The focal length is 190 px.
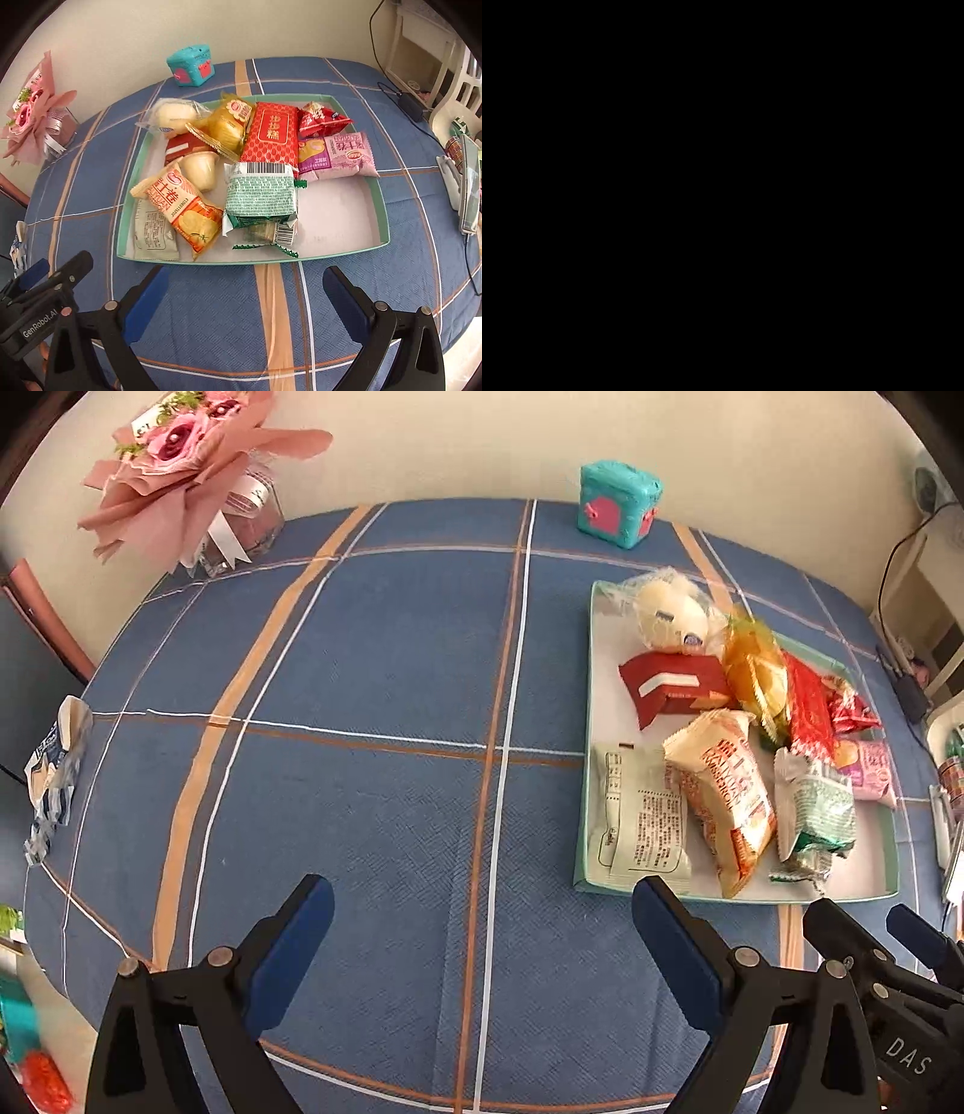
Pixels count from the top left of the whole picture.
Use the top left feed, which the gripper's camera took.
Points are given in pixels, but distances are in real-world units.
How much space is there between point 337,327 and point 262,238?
0.12 m

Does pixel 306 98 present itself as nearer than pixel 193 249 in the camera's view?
No

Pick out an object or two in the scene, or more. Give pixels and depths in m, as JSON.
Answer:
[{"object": "blue checked desk", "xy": [211, 316], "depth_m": 0.163}, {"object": "snack packets", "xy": [265, 193], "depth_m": 0.151}, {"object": "teal box", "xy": [192, 71], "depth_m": 0.286}, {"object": "shallow green tray", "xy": [382, 211], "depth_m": 0.153}]

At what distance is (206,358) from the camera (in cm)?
14.4

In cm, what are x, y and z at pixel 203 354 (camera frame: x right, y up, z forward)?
(-4.2, -14.7, 14.7)

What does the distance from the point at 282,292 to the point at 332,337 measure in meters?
0.07

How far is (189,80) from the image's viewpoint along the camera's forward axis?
31.1cm

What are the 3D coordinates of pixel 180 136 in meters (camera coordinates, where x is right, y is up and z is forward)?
(-0.086, 0.101, 0.225)

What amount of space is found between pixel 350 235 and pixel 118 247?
25.7 centimetres

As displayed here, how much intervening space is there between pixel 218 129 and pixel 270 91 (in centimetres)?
17.0

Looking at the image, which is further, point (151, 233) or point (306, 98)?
point (306, 98)

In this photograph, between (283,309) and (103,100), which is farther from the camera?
(103,100)

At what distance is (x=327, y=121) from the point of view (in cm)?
18.7

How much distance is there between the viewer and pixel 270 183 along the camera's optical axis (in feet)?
0.50

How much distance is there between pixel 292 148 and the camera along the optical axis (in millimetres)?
183

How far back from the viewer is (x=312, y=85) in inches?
10.92

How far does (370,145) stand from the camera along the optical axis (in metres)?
0.21

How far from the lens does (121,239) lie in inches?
7.03
